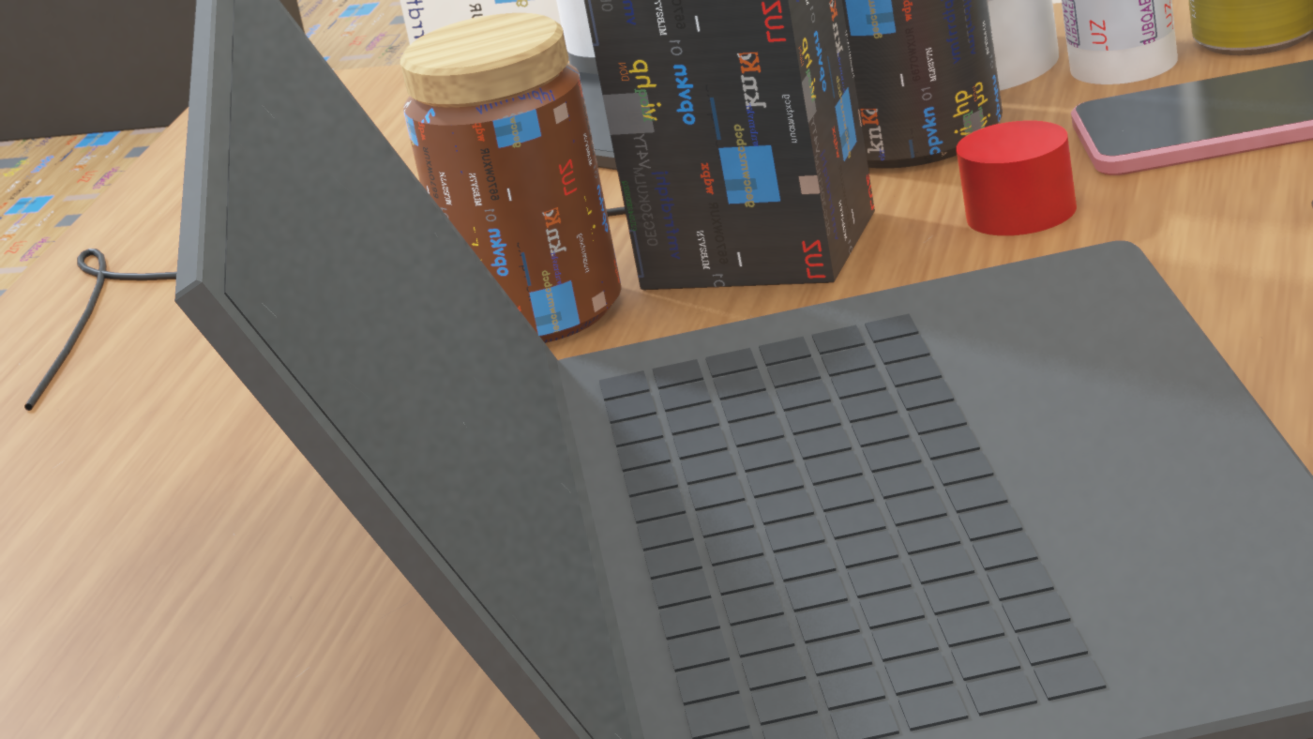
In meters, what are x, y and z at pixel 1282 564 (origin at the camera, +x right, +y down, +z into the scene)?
(0.177, 0.055, 0.828)

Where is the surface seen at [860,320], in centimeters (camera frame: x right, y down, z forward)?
(7.2, -1.7, 103.0)

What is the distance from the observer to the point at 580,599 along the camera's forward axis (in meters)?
0.835

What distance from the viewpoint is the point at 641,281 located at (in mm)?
1117

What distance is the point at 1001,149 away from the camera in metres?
1.104

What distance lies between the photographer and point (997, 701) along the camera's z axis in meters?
0.788

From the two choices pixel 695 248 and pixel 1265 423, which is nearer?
pixel 1265 423

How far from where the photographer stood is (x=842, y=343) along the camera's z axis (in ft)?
3.320

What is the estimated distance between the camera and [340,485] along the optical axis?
70.3 centimetres

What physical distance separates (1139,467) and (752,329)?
18.8 cm

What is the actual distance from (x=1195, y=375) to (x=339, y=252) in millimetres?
290

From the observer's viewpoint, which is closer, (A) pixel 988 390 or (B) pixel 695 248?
(A) pixel 988 390

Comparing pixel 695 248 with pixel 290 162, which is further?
pixel 695 248

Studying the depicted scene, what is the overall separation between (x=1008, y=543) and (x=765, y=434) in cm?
12.0

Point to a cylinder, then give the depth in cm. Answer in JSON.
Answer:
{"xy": [1017, 177], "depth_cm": 109.3}

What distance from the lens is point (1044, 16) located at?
1250mm

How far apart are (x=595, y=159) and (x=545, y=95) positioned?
0.041m

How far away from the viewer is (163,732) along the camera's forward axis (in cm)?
87.8
